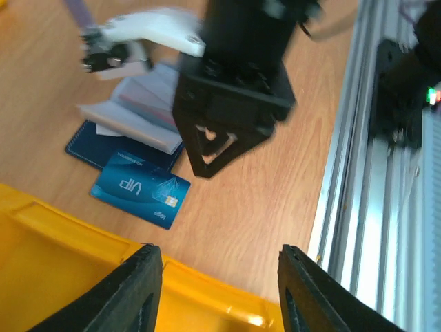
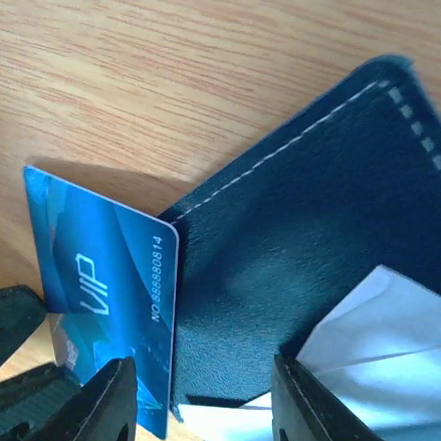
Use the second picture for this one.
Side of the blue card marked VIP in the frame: left.
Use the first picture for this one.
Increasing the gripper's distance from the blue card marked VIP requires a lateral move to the right.
